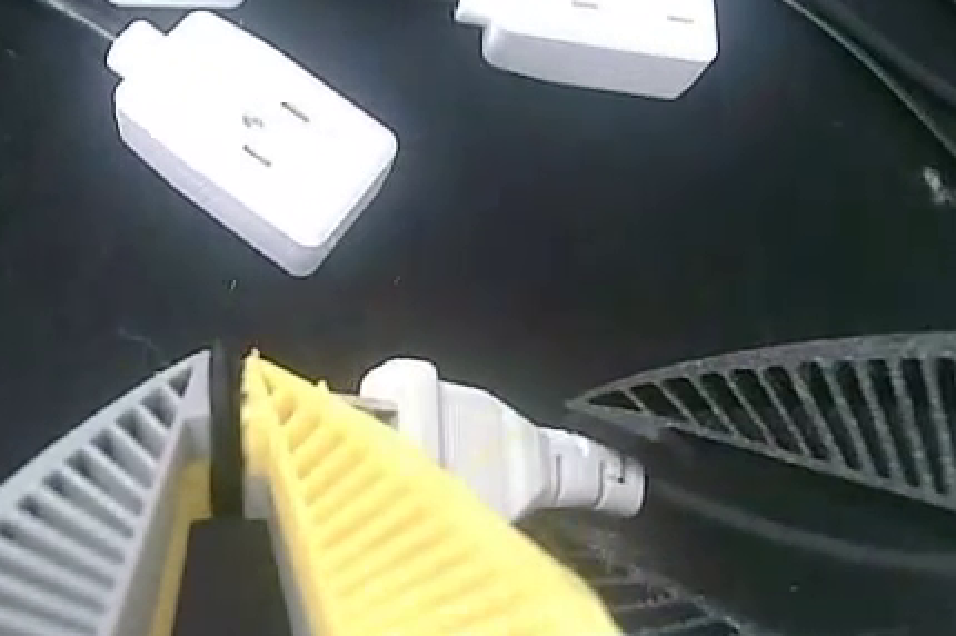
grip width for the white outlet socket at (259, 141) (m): 0.03
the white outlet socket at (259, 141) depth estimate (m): 0.18
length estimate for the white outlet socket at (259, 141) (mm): 56
